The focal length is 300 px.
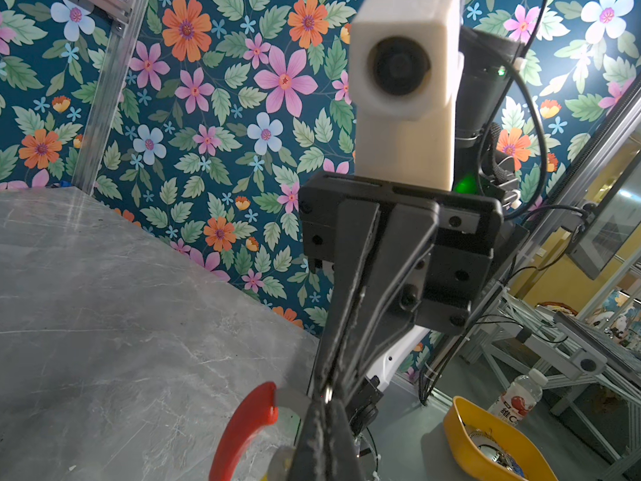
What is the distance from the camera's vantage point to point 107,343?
1.470ft

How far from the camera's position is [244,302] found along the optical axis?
0.707 metres

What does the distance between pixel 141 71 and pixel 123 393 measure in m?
0.670

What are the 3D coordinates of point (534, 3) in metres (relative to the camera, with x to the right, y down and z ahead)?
(0.412, -0.423, 0.568)

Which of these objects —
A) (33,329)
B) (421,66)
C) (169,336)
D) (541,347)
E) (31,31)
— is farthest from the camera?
(541,347)

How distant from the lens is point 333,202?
15.6 cm

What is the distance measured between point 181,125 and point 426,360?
2.722 ft

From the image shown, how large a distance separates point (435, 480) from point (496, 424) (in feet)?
0.867

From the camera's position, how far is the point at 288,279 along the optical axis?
0.787 meters

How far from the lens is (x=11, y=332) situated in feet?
1.297

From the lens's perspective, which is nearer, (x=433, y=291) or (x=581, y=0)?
(x=433, y=291)

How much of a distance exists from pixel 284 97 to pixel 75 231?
19.94 inches

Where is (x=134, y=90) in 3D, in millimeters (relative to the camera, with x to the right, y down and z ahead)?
(-447, -337, 737)

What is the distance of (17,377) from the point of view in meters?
0.357

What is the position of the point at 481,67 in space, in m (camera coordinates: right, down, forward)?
(0.098, -0.098, 0.179)

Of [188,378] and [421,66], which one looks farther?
[188,378]

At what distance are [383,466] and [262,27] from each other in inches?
33.52

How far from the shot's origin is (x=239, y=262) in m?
0.796

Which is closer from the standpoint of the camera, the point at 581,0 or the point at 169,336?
the point at 169,336

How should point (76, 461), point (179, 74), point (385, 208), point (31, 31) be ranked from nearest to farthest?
point (385, 208) < point (76, 461) < point (31, 31) < point (179, 74)

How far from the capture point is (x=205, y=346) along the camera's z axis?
540mm

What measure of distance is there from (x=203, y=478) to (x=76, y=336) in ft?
0.862

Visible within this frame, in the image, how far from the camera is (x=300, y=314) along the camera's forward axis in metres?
0.802
